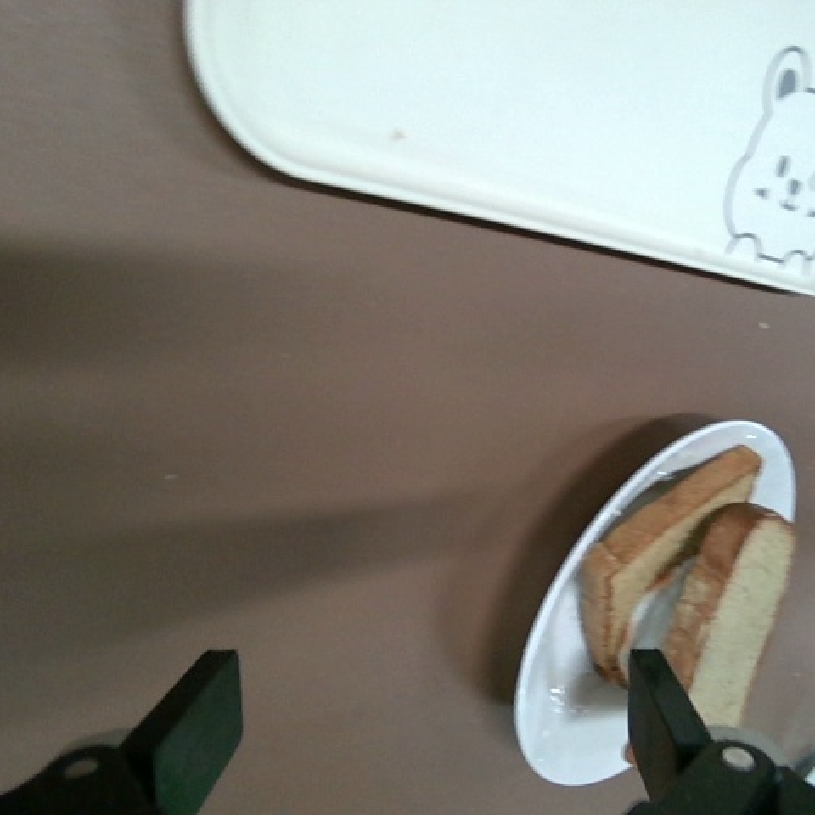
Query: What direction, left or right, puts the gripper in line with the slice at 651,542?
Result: right
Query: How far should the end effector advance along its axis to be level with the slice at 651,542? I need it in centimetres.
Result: 14.7
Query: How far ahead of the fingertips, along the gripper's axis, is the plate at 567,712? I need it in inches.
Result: 7.2
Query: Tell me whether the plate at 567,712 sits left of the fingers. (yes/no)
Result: no
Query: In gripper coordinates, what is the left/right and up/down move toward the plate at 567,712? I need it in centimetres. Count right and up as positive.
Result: (5.9, -11.6)
